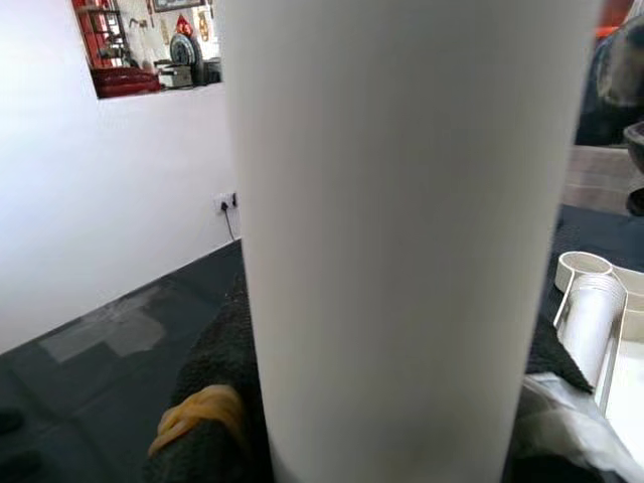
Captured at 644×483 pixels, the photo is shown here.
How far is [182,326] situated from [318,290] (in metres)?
0.481

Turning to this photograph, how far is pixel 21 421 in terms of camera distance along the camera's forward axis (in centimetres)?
37.4

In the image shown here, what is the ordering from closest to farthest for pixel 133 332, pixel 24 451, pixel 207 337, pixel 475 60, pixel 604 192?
pixel 475 60
pixel 207 337
pixel 24 451
pixel 133 332
pixel 604 192

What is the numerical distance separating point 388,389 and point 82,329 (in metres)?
0.535

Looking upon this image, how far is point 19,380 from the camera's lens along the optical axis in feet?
1.372

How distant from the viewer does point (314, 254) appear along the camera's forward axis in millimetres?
55

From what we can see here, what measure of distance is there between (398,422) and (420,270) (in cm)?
2.5

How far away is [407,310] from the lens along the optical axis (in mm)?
55

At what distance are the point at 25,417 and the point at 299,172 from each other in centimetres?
46.1

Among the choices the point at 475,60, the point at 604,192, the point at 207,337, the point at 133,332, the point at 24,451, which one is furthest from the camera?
the point at 604,192

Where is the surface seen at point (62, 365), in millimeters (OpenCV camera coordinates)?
(-282, 141, 436)

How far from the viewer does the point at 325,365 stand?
0.061m

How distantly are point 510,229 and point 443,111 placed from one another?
0.018m

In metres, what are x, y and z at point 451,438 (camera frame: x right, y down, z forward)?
(0.019, 0.031, 0.063)

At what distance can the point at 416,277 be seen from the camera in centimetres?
5.3

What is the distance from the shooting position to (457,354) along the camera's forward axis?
0.191 feet

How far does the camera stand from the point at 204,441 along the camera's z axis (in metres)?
0.062

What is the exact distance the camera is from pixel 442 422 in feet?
0.203

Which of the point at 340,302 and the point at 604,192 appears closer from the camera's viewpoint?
the point at 340,302

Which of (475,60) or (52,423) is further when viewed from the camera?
(52,423)

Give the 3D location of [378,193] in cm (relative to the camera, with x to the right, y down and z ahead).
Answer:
(0.6, -0.5, 5.1)

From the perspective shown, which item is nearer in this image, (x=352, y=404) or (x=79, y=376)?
(x=352, y=404)
